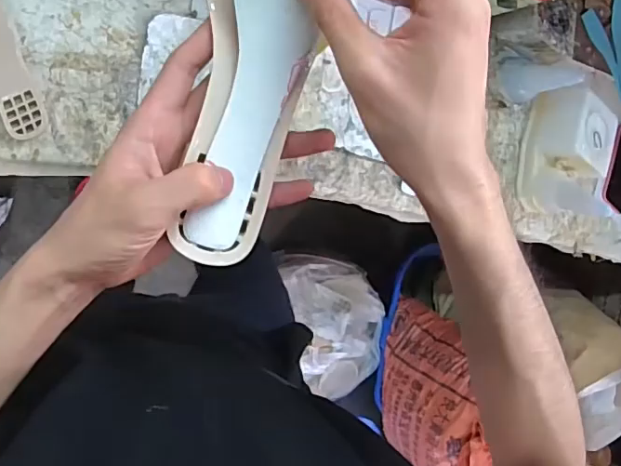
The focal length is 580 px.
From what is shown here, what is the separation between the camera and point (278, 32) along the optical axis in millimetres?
288

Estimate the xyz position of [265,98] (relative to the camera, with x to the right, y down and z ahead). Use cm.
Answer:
(-2.1, -7.2, 30.3)

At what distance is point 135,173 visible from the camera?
28.5 cm

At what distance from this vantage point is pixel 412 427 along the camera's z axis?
1.357m

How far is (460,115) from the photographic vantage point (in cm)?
25.6

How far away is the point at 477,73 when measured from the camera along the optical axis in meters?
0.252

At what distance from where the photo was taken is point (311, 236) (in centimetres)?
153.9

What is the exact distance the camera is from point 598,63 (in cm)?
96.3

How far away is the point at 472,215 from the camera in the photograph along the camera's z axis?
27.8cm

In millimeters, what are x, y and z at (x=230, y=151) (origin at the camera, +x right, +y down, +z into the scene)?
(-42, -44, 306)

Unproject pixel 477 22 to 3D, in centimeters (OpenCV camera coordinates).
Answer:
(7.9, -9.5, 23.9)

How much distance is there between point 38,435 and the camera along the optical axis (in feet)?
0.852

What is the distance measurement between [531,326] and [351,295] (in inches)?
45.96

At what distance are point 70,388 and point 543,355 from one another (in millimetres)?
285
